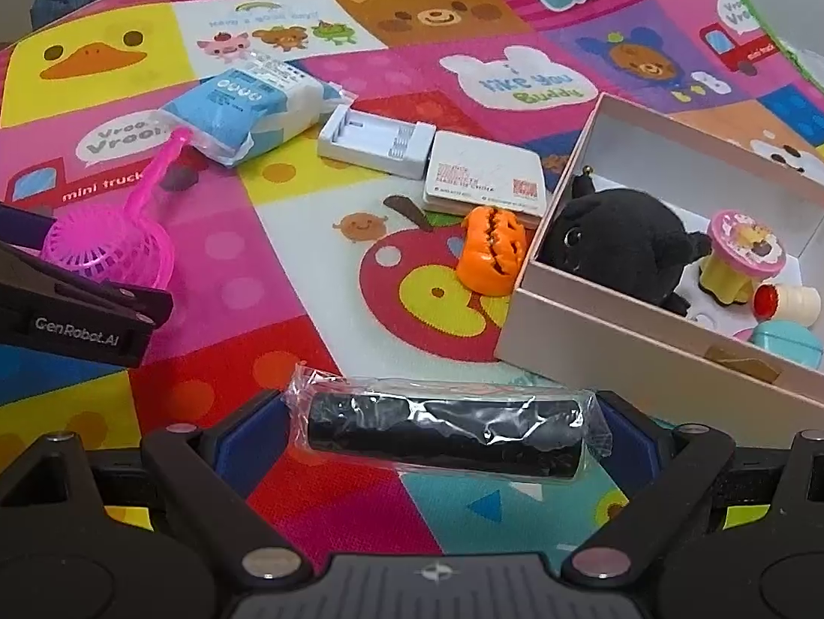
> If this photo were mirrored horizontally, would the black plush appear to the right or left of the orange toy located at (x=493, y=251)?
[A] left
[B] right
A
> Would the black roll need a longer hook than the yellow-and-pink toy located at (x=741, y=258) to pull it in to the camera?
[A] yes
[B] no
B
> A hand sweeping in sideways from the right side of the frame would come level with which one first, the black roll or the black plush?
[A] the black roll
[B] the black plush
B
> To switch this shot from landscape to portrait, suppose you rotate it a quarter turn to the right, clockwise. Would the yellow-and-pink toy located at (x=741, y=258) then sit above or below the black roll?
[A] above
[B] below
B
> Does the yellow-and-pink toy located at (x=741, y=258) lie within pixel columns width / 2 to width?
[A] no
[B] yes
B
